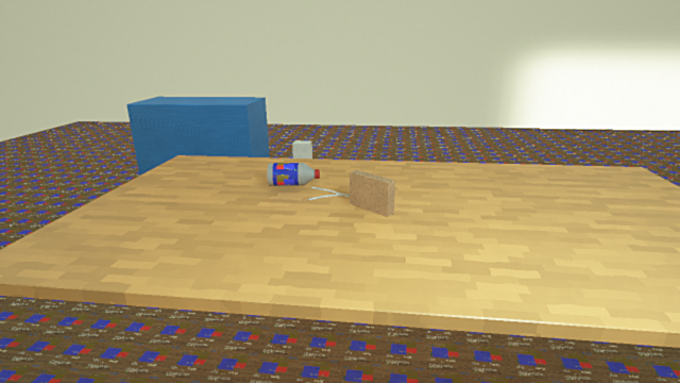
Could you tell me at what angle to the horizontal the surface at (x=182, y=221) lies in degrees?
0
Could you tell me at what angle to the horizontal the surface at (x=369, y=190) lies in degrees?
90
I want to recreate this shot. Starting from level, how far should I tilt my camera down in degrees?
20
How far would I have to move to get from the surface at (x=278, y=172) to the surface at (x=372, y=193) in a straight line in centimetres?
32.4
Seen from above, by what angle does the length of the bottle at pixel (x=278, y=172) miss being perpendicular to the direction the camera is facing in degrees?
0
